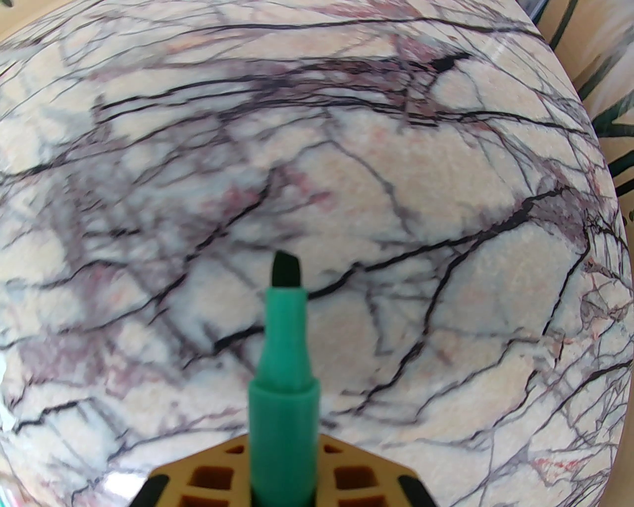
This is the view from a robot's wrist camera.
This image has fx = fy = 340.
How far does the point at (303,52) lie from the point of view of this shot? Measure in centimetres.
18.4 cm
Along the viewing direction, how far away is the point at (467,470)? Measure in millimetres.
135 mm
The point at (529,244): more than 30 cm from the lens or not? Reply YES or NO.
NO
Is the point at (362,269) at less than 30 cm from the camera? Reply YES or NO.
YES
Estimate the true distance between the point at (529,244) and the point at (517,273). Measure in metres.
0.022 m
